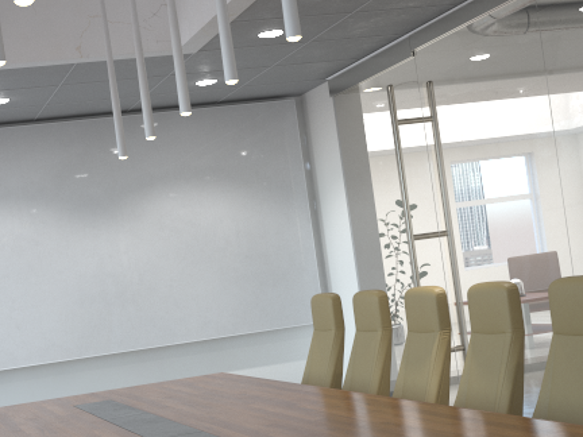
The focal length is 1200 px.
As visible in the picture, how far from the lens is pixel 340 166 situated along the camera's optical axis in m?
12.6

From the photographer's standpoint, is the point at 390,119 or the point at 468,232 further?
the point at 390,119

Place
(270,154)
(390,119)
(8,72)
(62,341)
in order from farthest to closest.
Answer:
(270,154)
(62,341)
(390,119)
(8,72)

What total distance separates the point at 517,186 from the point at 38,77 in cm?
406

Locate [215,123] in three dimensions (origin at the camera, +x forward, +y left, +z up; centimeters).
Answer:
(1292, 83, 102)

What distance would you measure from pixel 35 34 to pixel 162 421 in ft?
13.8

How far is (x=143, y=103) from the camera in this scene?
824 centimetres

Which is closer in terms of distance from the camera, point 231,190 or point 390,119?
point 390,119

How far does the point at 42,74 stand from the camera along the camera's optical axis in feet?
32.8

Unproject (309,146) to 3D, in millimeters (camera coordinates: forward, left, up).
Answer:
(13373, -194, 796)

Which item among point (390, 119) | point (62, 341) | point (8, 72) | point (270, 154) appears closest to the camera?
point (8, 72)

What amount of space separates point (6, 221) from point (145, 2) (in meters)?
3.47

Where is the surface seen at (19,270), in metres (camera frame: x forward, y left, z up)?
(12.10, 2.79, -0.53)

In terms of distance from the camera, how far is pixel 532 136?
29.5 feet

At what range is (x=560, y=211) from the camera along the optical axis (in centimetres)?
875

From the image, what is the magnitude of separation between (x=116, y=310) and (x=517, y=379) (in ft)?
23.2

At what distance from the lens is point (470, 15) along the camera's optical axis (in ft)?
31.5

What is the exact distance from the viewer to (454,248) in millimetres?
10343

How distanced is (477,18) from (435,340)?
11.9ft

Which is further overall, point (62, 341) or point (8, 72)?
point (62, 341)

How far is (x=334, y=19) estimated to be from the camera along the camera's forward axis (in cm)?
954

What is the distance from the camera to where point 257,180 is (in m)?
13.0

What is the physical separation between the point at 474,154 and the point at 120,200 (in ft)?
13.9
